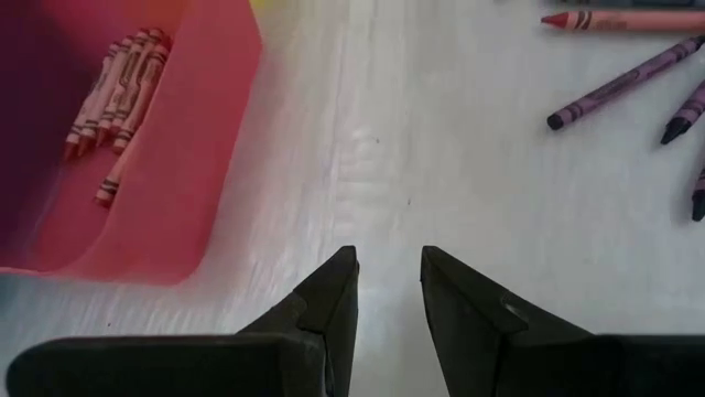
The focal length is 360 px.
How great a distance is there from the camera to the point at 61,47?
22.0 cm

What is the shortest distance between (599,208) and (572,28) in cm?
10.5

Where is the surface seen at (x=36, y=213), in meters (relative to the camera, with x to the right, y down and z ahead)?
(-0.185, 0.006, 0.204)

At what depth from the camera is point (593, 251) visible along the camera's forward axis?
154mm

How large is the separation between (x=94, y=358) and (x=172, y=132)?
0.13 metres

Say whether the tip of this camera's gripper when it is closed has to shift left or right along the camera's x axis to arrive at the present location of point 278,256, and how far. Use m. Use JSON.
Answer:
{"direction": "left", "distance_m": 0.048}

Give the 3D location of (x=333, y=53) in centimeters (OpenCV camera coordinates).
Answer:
(-1.4, -9.4, 22.3)

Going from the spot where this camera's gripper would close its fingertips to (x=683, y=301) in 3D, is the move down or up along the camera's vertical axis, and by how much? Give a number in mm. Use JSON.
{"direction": "down", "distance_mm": 20}

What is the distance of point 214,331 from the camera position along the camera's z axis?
0.17 meters

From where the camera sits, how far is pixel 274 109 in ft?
0.69

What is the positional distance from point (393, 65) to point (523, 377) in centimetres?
19.2

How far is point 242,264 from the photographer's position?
0.582ft

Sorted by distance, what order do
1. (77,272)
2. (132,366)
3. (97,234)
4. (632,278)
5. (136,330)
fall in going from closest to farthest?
(132,366)
(77,272)
(632,278)
(136,330)
(97,234)

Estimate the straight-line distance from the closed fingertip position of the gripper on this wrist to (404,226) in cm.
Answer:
6.5

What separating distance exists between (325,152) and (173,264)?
3.64 inches

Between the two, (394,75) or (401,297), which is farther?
(394,75)

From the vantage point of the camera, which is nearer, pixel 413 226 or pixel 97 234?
pixel 413 226

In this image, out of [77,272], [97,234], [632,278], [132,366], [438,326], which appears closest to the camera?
[132,366]

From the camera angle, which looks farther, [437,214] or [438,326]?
[437,214]

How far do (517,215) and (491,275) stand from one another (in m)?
0.03

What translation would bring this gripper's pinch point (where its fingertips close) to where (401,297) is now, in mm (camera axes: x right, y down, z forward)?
(10, 23, 50)

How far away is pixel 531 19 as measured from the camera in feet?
0.69

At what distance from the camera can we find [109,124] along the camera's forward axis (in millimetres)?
212

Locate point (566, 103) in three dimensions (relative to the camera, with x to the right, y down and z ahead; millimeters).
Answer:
(110, -52, 184)

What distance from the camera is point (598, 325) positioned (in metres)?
0.14

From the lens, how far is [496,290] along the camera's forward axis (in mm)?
75

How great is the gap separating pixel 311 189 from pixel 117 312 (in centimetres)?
11.5
